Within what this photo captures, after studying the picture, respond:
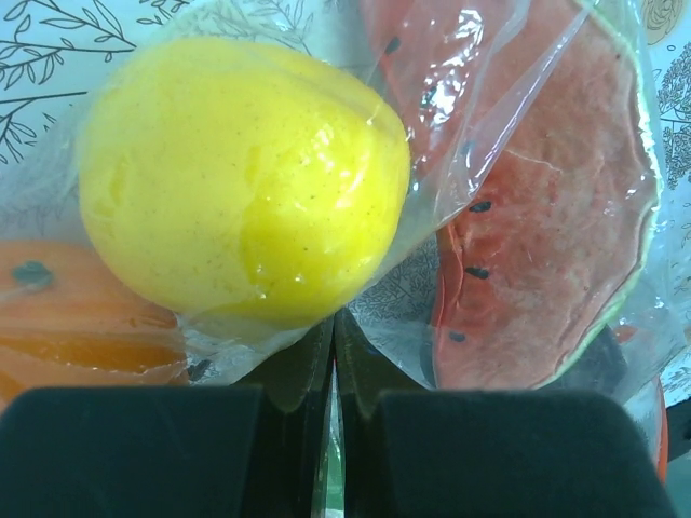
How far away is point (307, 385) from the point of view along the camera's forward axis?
78 millimetres

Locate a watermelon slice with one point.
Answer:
[540, 248]

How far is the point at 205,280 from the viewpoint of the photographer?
0.319 feet

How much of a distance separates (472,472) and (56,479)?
29mm

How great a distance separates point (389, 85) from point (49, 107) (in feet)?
0.332

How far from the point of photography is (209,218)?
0.092 meters

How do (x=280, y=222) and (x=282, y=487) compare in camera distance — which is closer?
(x=282, y=487)

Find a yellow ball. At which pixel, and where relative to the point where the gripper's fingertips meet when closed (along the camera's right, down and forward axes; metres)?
[243,178], offset (-0.019, -0.036, -0.059)

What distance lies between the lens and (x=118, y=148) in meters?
0.089

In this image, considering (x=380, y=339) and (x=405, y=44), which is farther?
(x=380, y=339)

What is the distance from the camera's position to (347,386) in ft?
0.260

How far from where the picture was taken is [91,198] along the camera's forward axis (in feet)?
0.309

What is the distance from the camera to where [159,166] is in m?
0.089

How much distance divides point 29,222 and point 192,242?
6.1cm

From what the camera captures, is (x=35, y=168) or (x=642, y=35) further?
(x=642, y=35)

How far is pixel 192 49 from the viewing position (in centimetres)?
8.7

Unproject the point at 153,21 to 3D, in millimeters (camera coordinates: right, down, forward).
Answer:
(-48, -64, 110)

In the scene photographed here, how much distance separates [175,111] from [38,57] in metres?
0.048

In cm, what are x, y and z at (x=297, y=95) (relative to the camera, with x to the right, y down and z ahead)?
(-0.8, -3.6, 9.0)
